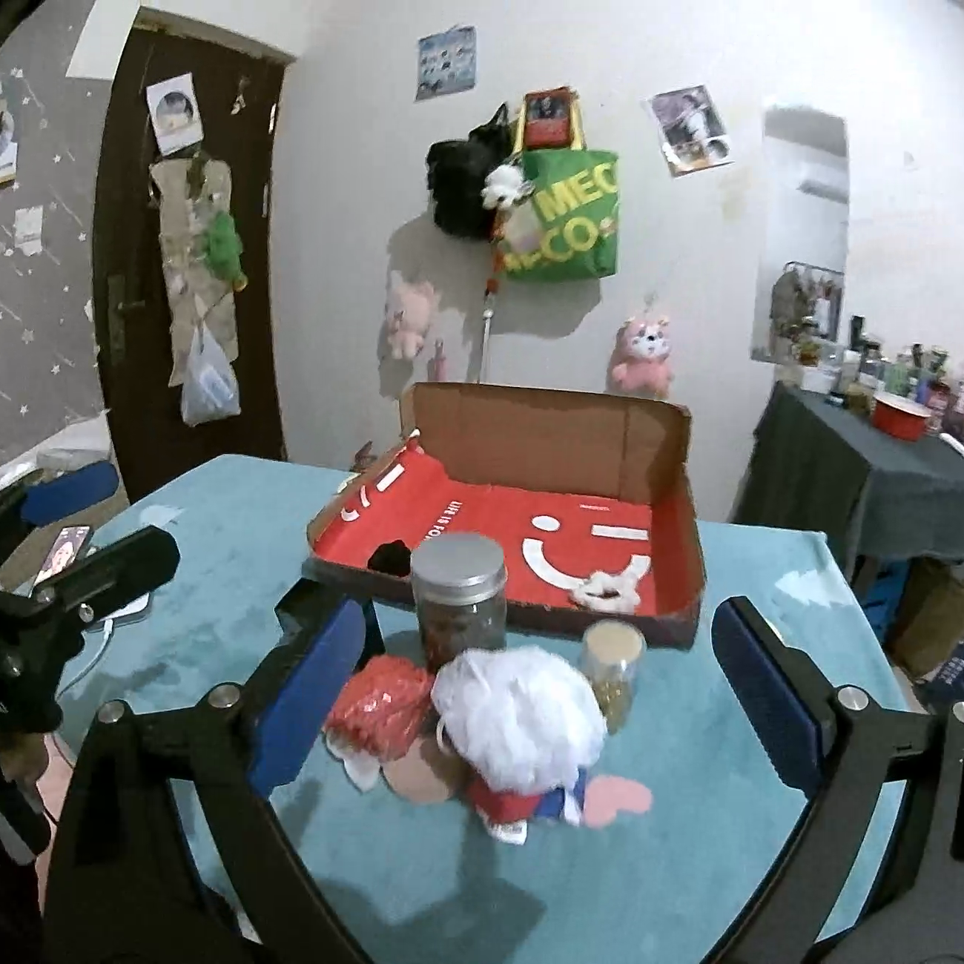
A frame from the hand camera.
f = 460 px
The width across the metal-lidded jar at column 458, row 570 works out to 52 mm.
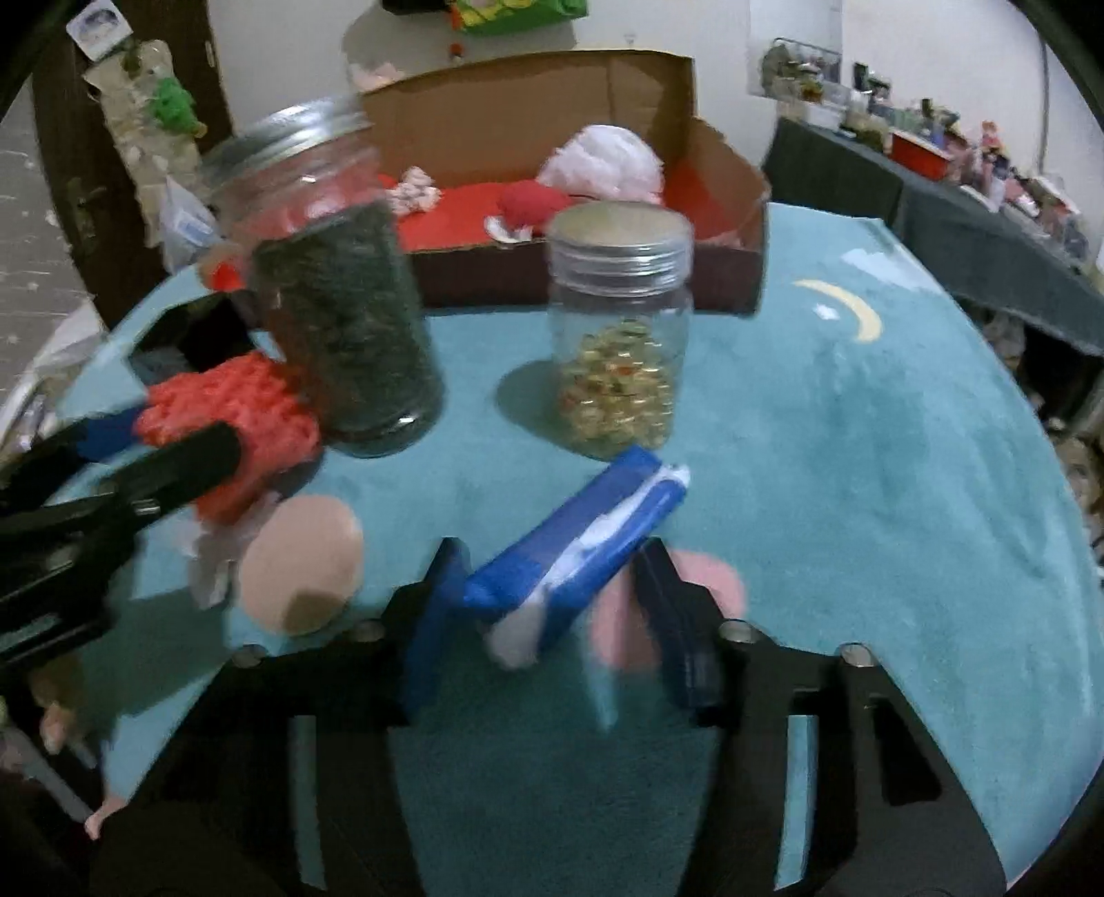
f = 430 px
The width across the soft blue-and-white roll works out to 24 mm.
